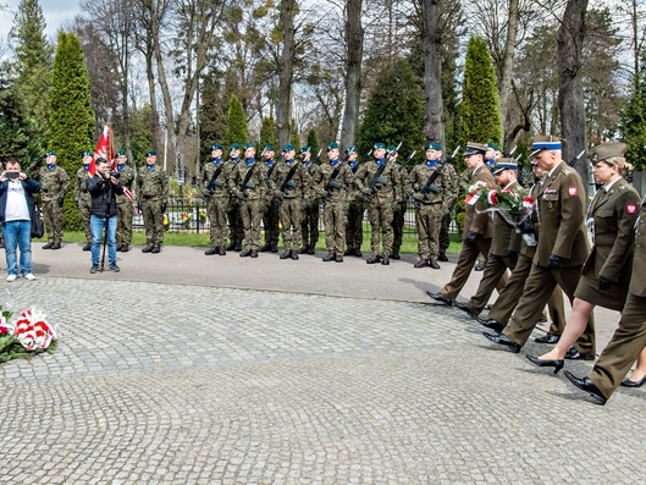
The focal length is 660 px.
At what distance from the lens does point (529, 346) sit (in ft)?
23.8

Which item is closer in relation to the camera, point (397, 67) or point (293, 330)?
point (293, 330)

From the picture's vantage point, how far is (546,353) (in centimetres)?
655

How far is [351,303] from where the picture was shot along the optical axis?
29.0 feet

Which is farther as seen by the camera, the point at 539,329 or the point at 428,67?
the point at 428,67

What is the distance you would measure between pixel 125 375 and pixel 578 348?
14.3ft

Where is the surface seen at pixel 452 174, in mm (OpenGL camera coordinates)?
(2394, 1282, -12583)

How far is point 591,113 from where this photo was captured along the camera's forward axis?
48191 mm

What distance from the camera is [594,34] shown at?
16.1m

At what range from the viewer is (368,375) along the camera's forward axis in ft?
18.9

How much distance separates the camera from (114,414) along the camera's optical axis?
4681mm

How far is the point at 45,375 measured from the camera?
5582mm

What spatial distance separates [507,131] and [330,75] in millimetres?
12637

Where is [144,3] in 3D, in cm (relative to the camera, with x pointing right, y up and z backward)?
(-967, 1300, -3474)

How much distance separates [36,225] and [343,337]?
6027 mm

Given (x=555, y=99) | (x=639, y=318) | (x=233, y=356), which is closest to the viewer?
(x=639, y=318)

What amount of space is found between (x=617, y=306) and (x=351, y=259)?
24.2ft

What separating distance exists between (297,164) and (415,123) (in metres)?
20.3

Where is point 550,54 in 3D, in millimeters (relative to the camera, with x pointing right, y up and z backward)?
(11802, 9864, -35645)

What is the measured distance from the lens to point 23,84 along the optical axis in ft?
152

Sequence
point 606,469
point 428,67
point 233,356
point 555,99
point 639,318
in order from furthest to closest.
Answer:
point 555,99 → point 428,67 → point 233,356 → point 639,318 → point 606,469

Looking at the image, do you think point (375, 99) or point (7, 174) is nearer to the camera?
point (7, 174)

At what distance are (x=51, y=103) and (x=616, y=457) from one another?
716 inches
